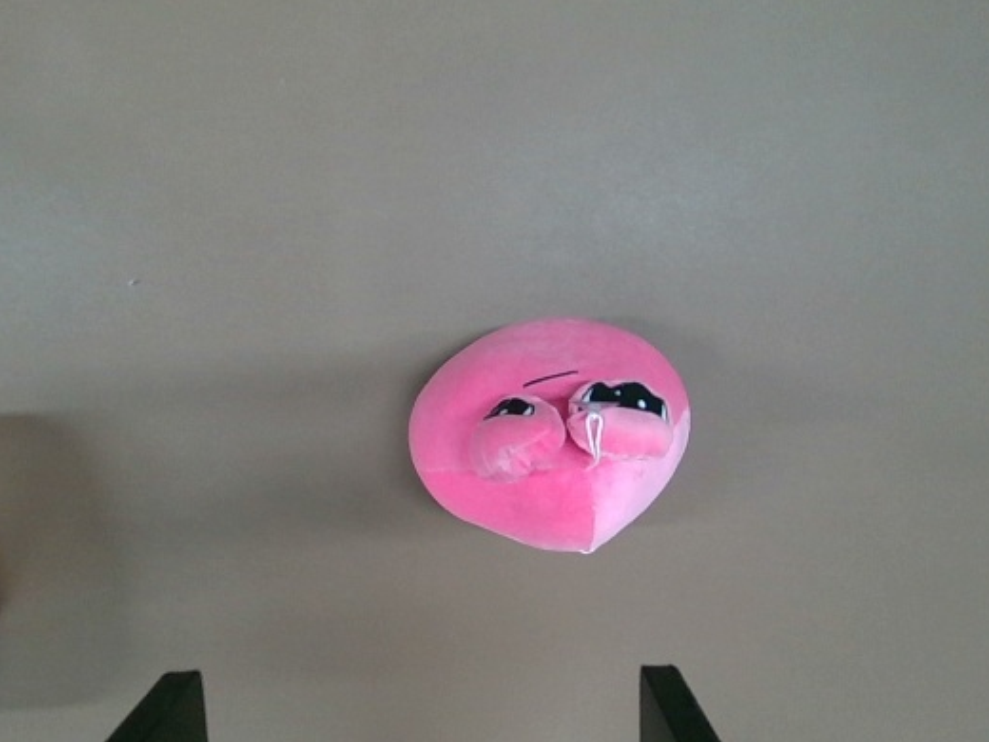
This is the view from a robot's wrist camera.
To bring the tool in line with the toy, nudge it right.
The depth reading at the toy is 0.377 meters.
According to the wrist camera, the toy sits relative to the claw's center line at 0.022 meters up.
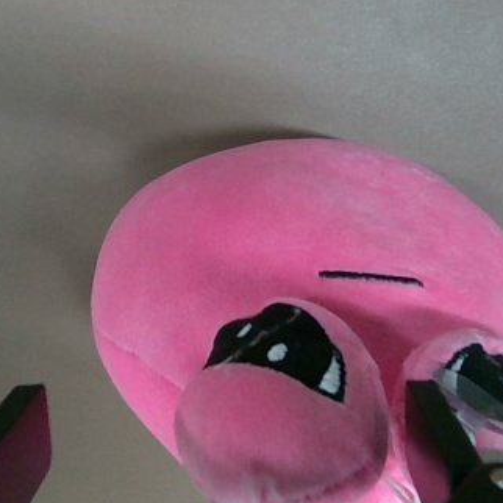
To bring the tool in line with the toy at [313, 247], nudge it right.
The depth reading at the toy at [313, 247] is 0.205 meters.
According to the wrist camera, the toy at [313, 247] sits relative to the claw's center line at 0.029 meters up.
